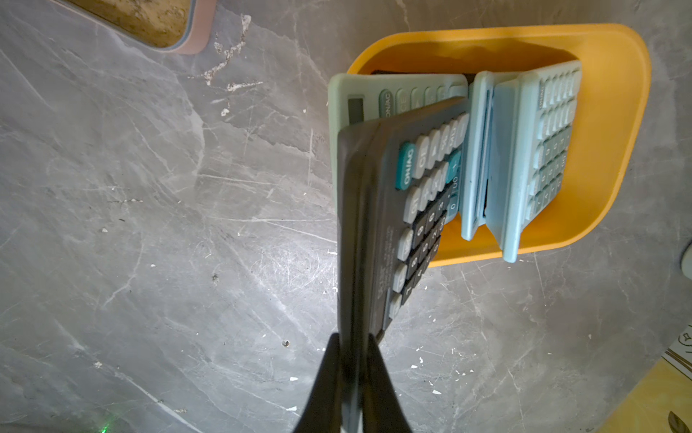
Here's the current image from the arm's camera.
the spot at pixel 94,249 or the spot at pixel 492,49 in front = The spot at pixel 492,49
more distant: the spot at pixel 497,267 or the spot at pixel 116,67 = The spot at pixel 497,267
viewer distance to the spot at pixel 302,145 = 229 mm
